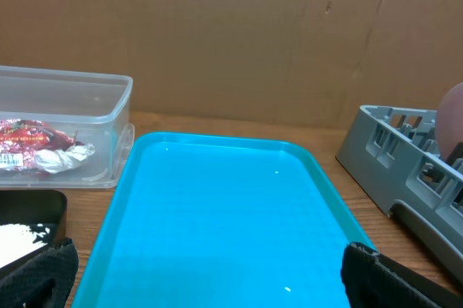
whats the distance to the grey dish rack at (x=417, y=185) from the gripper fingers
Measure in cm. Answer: about 36.8 centimeters
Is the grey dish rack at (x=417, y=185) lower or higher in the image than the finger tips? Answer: higher
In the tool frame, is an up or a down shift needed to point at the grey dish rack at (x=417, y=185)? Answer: down
